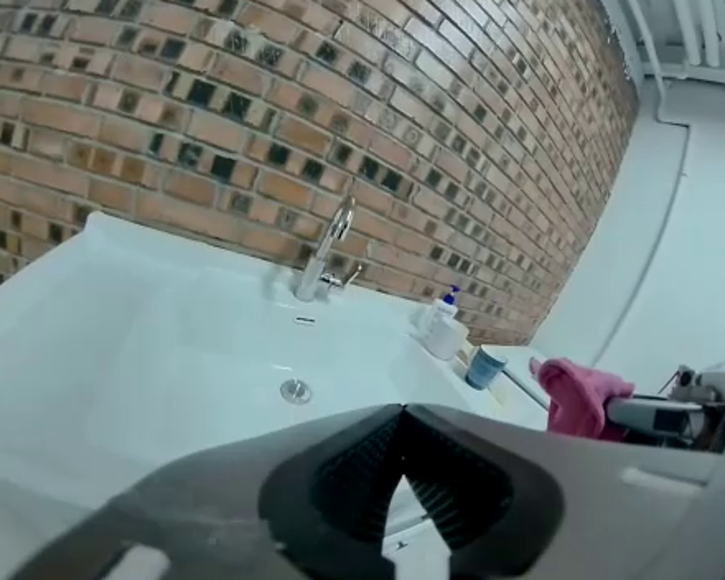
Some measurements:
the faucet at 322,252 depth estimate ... 53 centimeters
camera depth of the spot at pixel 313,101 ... 44 centimeters
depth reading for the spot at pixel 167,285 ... 42 centimeters
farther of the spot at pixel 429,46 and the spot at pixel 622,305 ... the spot at pixel 622,305
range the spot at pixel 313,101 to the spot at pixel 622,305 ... 142 centimeters
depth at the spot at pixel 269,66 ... 37 centimeters
